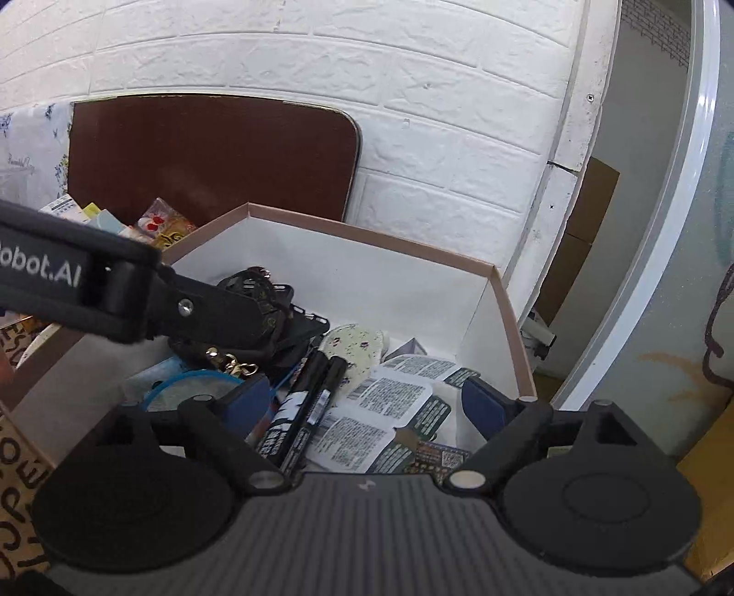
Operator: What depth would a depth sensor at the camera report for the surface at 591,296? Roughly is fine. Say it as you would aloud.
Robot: forty-five inches
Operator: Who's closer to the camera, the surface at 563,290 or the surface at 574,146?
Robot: the surface at 574,146
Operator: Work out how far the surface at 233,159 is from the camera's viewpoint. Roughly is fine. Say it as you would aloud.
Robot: eleven inches
